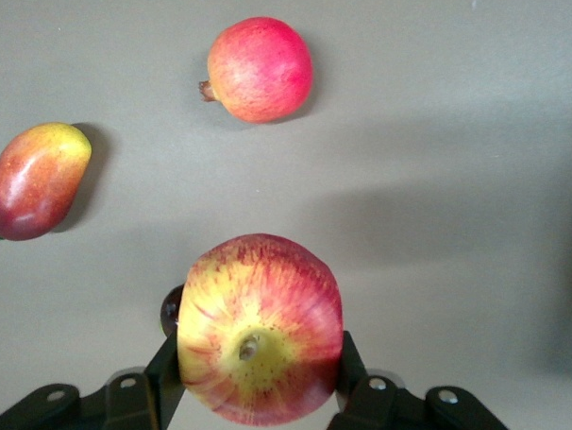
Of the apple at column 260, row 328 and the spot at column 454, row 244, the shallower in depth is the apple at column 260, row 328.
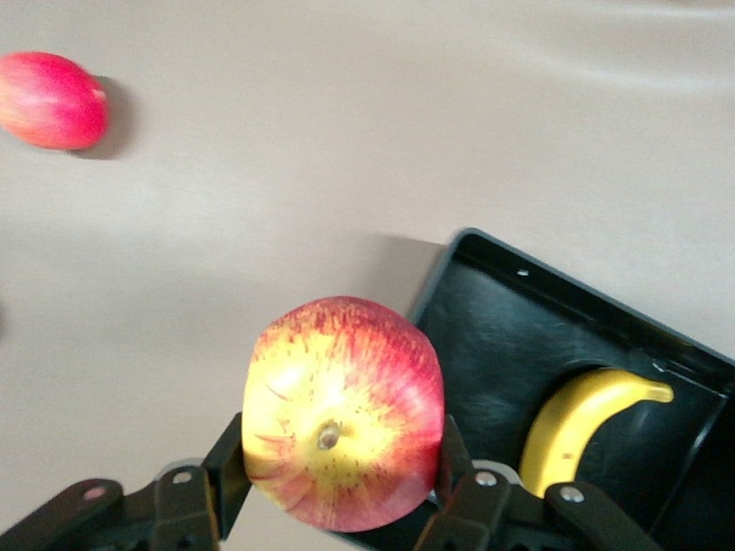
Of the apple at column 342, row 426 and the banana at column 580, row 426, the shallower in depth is the apple.
